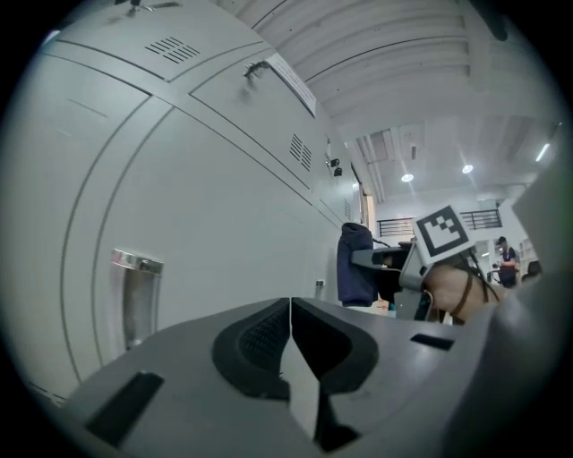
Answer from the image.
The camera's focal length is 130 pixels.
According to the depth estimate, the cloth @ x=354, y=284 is 22.3 cm from the camera.
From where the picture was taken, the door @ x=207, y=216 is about 12.1 cm away.
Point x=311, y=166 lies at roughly 28.8 cm from the camera.
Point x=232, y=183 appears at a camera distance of 14.4 cm.
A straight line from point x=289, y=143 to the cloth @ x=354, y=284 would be 29.3 cm long.
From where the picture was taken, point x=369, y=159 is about 399.3 cm away.
